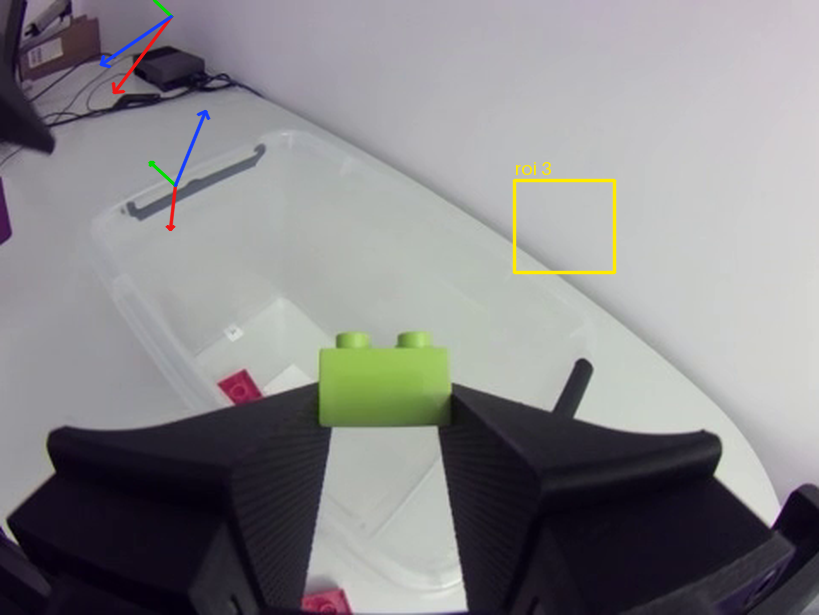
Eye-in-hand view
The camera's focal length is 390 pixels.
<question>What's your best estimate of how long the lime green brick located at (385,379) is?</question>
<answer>Roughly 3.0 cm.</answer>
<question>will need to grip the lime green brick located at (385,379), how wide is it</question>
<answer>Roughly 1.8 cm.</answer>
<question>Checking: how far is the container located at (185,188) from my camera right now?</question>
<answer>Roughly 24.2 cm.</answer>
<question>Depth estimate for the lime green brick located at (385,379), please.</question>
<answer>Roughly 8.7 cm.</answer>
